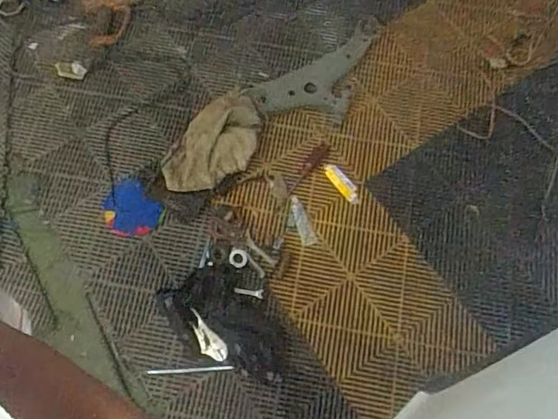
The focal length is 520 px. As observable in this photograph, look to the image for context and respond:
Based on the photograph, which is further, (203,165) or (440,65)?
(440,65)

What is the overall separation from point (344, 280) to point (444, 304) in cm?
26.6

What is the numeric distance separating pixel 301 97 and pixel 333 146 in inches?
6.81

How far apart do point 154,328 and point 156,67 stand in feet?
2.539

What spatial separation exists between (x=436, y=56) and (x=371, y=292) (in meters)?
0.759

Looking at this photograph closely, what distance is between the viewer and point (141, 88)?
61.23 inches

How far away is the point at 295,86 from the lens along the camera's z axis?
5.072 feet

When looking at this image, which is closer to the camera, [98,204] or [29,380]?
[29,380]

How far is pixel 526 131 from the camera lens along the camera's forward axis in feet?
5.104

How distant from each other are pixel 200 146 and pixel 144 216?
24.6 cm

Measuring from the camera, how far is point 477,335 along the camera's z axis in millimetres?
1356

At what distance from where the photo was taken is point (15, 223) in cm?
143.1

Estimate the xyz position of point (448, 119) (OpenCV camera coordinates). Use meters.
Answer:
(0.490, -0.260, 1.553)

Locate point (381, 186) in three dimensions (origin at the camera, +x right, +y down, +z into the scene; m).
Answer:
(0.290, -0.065, 1.507)

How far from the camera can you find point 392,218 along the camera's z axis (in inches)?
58.25

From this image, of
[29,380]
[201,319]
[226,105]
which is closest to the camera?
[29,380]

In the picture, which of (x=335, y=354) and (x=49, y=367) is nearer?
(x=49, y=367)

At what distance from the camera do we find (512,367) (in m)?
0.629

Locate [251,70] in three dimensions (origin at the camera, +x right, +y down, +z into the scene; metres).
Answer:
(-0.084, -0.419, 1.577)

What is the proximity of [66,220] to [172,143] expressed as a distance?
0.367 m

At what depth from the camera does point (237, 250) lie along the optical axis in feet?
4.587

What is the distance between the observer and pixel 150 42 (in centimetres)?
159.7

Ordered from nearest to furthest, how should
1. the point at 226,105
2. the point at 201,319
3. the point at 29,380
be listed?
the point at 29,380 → the point at 201,319 → the point at 226,105
